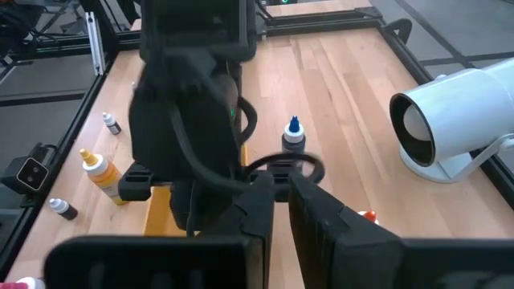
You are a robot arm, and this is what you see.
> To measure how far the blue-topped bottle at column 293, row 136 is from the gripper, holding the tape's zero end at the blue-topped bottle at column 293, row 136, which way would the tape run as seen from the camera, right or left?
Options: right | left
left
> Is the list [the white cylinder at column 463, row 103, the blue-topped bottle at column 293, row 136] already sorted by image x from smallest to largest, with x growing rightward?
Options: no | yes
no
